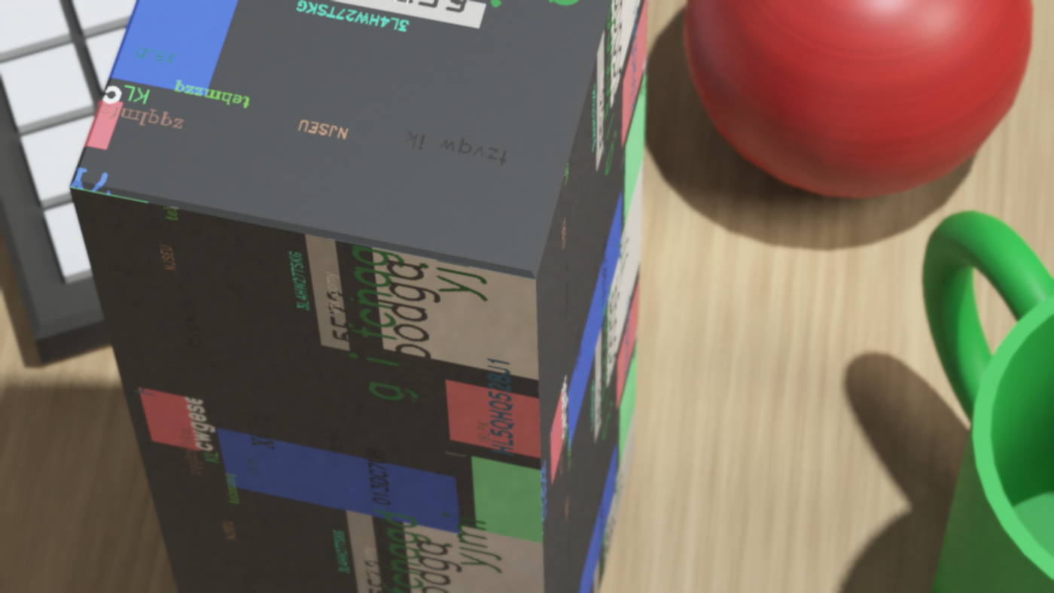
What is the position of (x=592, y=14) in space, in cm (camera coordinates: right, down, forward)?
(0.9, -4.0, 45.7)

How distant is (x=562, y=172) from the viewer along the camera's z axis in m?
0.444

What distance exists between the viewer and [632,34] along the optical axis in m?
0.493

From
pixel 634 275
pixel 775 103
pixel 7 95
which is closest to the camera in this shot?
pixel 634 275

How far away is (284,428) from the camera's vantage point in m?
0.496

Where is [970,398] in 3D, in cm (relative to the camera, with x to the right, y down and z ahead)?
(8.6, 2.0, 62.1)

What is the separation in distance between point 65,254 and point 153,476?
0.441ft

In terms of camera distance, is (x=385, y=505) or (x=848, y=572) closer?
(x=385, y=505)

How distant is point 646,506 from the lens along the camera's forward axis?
63.7 centimetres

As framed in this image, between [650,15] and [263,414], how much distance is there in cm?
22.7

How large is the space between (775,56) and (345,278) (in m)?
0.196

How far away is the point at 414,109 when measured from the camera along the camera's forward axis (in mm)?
449

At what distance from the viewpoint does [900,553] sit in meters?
0.631

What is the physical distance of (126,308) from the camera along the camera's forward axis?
0.473 metres

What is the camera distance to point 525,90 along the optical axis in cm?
45.1

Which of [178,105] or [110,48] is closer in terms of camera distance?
[178,105]

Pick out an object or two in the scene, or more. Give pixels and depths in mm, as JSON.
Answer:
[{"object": "mug", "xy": [1000, 407], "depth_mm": 574}]
